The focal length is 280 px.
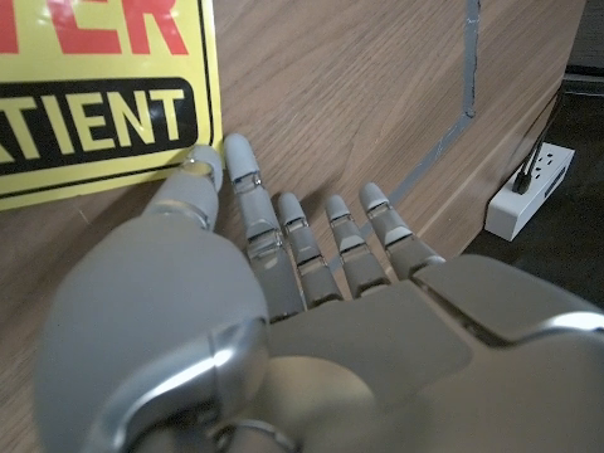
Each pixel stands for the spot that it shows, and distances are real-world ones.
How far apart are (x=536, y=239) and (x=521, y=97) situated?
0.718 ft

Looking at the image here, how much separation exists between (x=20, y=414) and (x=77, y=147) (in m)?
0.15

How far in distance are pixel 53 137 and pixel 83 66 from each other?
2.9cm

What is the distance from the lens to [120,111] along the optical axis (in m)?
0.12

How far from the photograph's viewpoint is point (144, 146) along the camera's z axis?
5.15 inches

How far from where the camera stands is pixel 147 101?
12.4cm

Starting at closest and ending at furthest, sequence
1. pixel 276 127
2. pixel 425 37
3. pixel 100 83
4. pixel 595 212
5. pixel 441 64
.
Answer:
pixel 100 83 → pixel 276 127 → pixel 425 37 → pixel 441 64 → pixel 595 212

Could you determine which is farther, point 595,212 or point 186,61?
point 595,212

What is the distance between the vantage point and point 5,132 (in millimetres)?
100

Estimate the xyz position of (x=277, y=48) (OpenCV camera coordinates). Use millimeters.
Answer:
(-14, -88, 153)

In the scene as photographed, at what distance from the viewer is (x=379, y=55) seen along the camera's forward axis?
7.83 inches

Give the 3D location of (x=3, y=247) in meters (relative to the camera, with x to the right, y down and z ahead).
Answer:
(-0.129, 0.008, 0.114)

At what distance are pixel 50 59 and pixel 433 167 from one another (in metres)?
0.32

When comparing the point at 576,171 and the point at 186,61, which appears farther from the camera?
the point at 576,171

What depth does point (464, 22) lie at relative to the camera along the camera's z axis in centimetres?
23.9

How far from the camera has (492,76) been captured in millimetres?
306

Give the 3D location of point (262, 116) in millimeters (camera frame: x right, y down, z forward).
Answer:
(-24, -59, 164)

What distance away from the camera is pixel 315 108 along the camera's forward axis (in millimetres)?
185

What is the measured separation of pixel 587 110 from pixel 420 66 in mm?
509

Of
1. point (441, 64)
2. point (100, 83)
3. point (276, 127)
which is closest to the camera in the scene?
point (100, 83)

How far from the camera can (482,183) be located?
16.54 inches

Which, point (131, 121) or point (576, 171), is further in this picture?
point (576, 171)

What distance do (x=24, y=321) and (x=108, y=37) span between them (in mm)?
129
